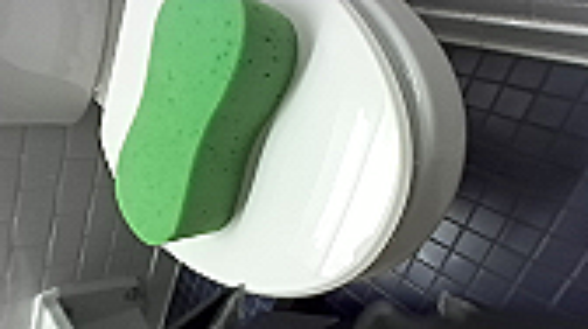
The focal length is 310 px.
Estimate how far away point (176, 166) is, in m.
0.252
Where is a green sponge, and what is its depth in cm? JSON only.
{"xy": [222, 61], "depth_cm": 21.9}
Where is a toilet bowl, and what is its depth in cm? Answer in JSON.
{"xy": [351, 180], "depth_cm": 22.9}
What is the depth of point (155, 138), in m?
0.269
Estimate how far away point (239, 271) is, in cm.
29.9
